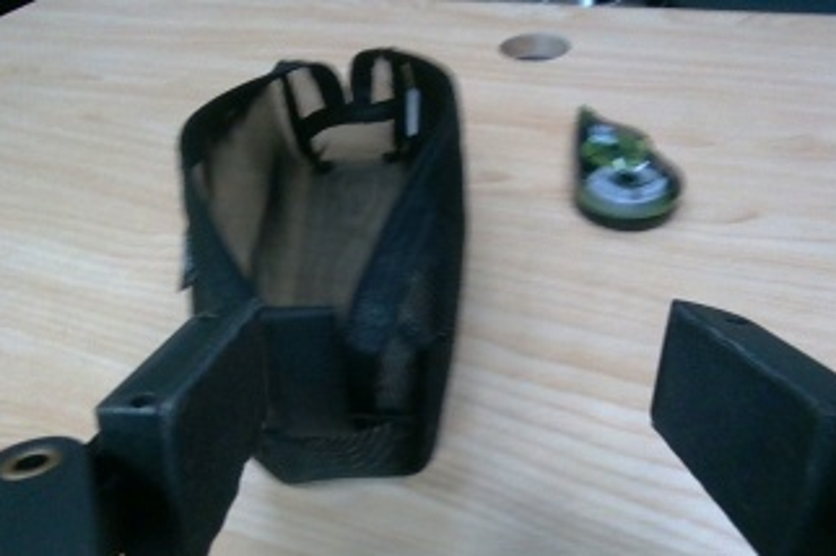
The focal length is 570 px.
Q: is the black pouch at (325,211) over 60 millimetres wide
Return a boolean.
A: true
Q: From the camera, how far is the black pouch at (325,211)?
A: About 293 millimetres from the camera.
